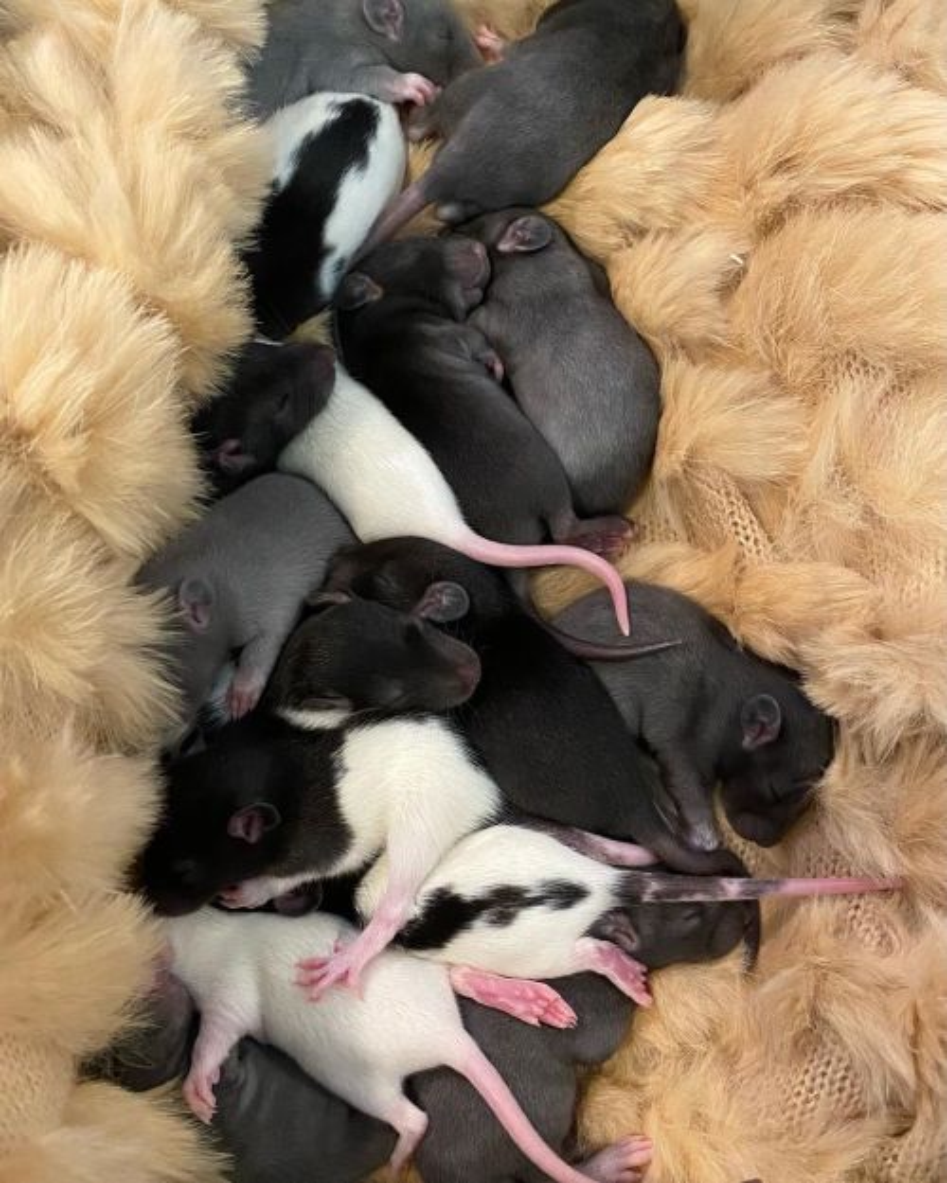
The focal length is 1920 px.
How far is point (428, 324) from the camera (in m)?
0.344
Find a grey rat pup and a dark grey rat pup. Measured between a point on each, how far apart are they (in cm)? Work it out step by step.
Grey rat pup: at (569, 356), depth ≈ 33.5 cm
Dark grey rat pup: at (455, 388), depth ≈ 33.5 cm
Difference across the image ≈ 2.1 cm
Depth difference = 33.5 - 33.5 = 0.0 cm
Distance = √(difference across the image² + depth difference²) = √(2.1² + 0.0²) = 2.1 cm
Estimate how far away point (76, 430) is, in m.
0.279
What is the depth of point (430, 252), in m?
0.351
